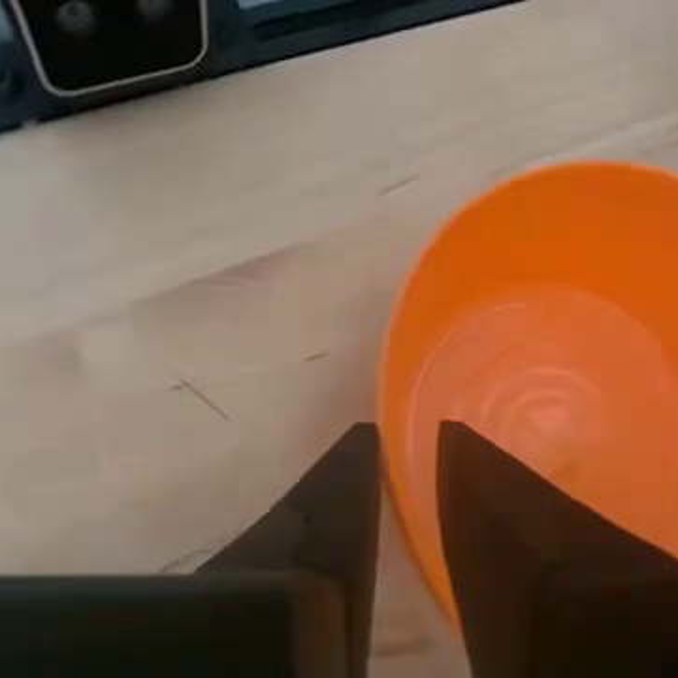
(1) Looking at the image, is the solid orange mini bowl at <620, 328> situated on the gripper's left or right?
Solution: right
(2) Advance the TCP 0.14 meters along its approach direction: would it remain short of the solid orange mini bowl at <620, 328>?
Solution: No
